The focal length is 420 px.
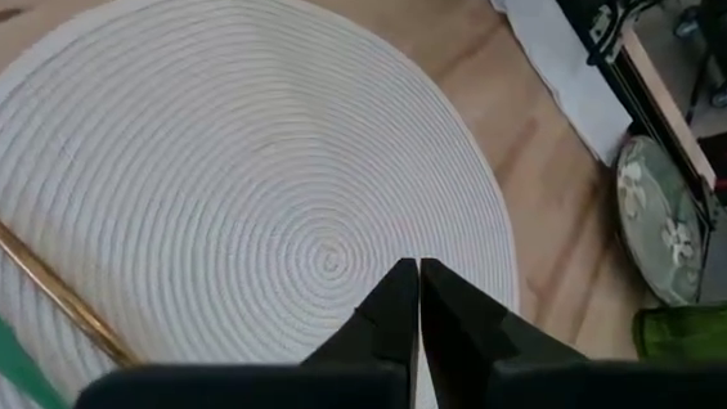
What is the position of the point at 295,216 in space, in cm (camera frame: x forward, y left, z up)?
(26.2, 4.2, -0.8)

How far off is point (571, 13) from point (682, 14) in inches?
134.97

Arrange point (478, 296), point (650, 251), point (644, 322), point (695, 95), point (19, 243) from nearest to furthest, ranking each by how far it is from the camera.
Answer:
point (478, 296)
point (19, 243)
point (644, 322)
point (650, 251)
point (695, 95)

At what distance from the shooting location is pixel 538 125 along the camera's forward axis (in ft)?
1.418

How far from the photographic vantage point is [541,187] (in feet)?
1.346

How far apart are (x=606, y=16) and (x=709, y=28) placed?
3.350 metres

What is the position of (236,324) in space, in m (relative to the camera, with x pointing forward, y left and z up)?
(0.228, 0.069, -0.066)

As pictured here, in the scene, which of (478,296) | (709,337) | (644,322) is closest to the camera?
(478,296)

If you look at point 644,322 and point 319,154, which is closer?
point 319,154

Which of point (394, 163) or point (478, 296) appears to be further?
point (394, 163)

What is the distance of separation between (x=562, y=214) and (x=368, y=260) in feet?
0.801

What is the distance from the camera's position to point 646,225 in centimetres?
49.7

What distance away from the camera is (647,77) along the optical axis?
60.7 centimetres

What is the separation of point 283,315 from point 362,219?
8.4 centimetres

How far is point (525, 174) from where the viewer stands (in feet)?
1.315

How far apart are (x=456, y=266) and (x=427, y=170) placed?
7.9 centimetres

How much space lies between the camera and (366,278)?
0.278 m

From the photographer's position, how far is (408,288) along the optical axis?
3.35 inches

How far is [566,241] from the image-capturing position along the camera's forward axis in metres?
0.413

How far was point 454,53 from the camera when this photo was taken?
38.5cm

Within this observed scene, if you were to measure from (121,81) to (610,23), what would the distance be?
548 millimetres

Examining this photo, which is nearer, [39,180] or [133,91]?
[39,180]

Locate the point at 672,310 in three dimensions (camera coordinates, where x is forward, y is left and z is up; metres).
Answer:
(0.431, -0.330, -0.114)
